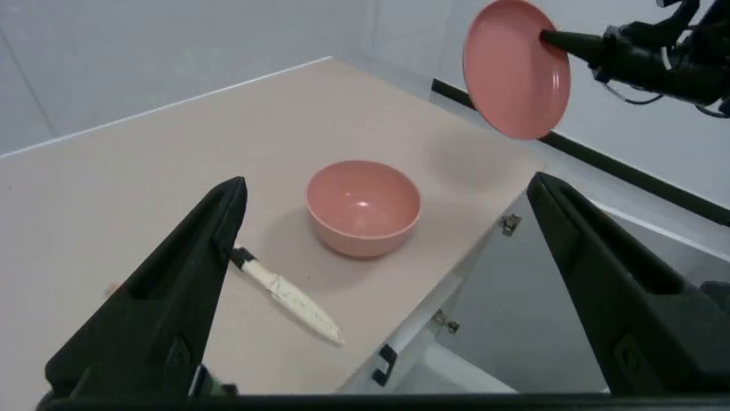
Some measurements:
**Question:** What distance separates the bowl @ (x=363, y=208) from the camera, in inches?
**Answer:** 21.0 in

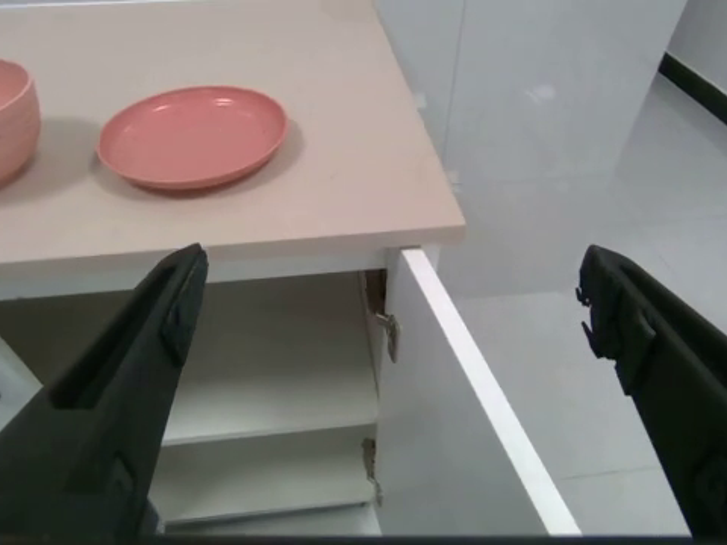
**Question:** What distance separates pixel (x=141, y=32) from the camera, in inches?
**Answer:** 25.3 in

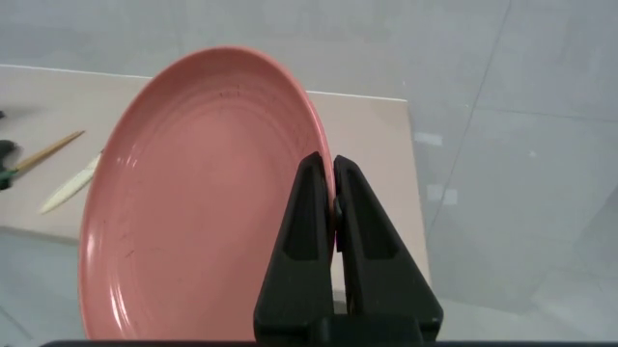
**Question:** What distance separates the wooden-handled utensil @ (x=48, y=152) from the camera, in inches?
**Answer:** 22.6 in

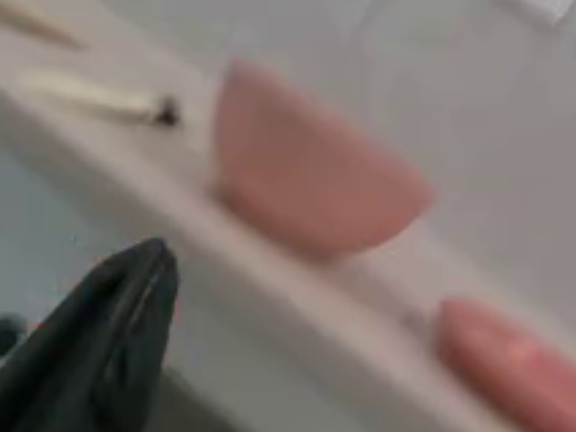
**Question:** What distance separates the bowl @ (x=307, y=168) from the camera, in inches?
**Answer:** 18.8 in

